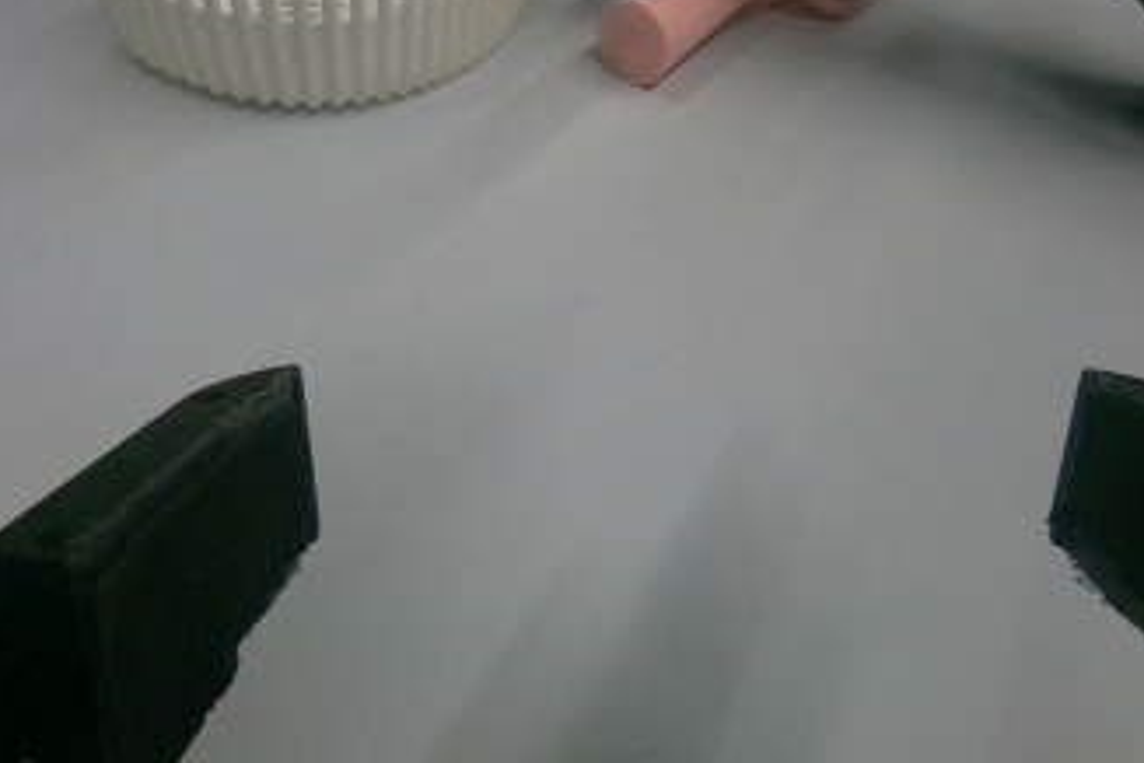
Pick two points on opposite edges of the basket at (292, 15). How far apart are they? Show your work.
True size ~ 12.6 cm
Edge pixels: (110, 15), (516, 15)
Size in the image = 516 - 110 = 406 px
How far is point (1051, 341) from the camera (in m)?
0.235
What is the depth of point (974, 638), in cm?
16.6
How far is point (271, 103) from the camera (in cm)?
23.3
